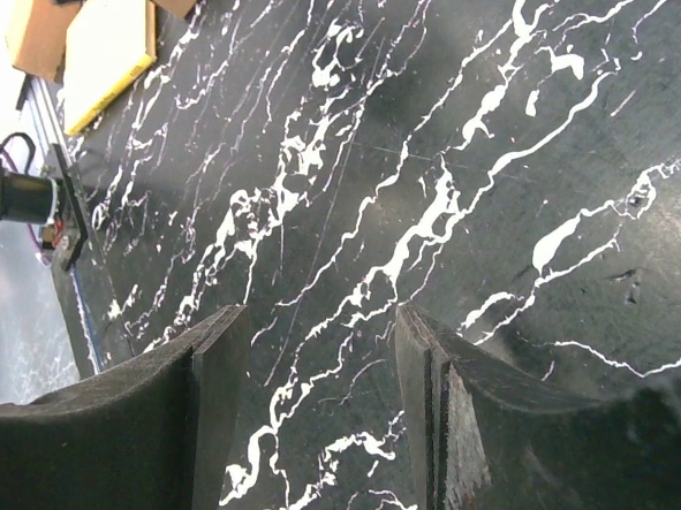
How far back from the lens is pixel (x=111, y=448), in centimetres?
Maybe 6.1 centimetres.

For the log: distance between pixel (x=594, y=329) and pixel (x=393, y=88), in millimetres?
Somewhere around 162 millimetres.

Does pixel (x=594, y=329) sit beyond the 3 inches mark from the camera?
yep

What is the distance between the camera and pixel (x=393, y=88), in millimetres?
Pixel (x=393, y=88) sits about 255 millimetres away.

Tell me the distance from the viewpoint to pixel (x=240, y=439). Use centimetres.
Maybe 31.8 centimetres.

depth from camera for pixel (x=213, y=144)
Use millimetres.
Its depth is about 372 millimetres.

